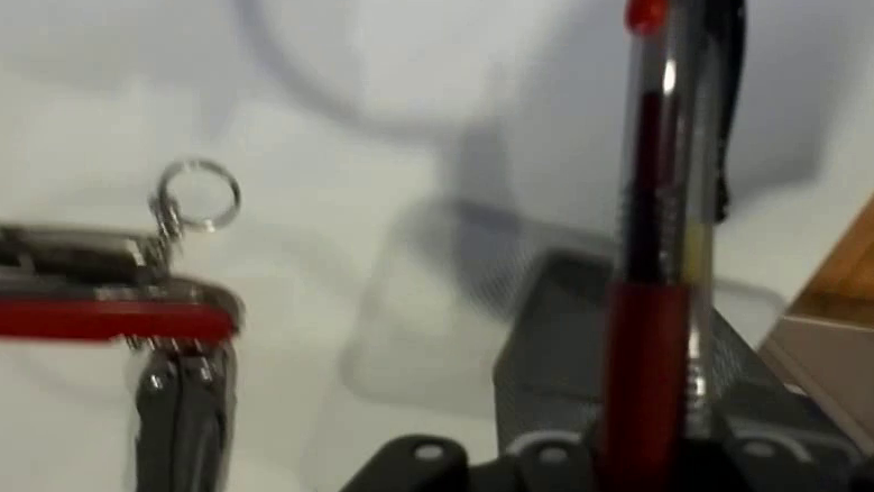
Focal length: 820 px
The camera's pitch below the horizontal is 57 degrees.
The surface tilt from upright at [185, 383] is 66 degrees.
